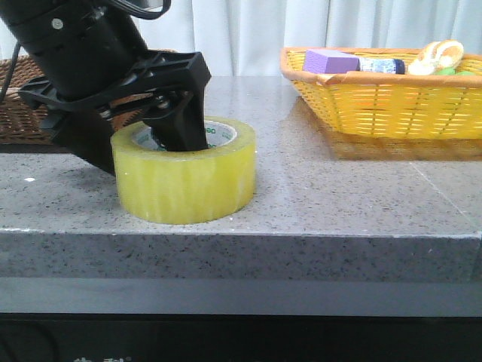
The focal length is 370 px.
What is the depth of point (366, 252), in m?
0.254
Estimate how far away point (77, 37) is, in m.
0.215
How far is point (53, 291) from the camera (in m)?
0.295
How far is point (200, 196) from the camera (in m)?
0.253
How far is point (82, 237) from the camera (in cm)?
25.4
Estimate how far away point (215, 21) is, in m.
0.785
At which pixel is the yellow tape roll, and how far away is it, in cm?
(154, 183), 24.8 cm
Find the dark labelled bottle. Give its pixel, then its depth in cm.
(377, 65), 63.7 cm
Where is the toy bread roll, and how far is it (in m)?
(438, 55), 0.566 m
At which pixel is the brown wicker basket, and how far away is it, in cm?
(20, 121), 38.0 cm
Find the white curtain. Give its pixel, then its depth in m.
(238, 38), 0.836 m
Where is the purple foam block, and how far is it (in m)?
(315, 61), 0.581 m
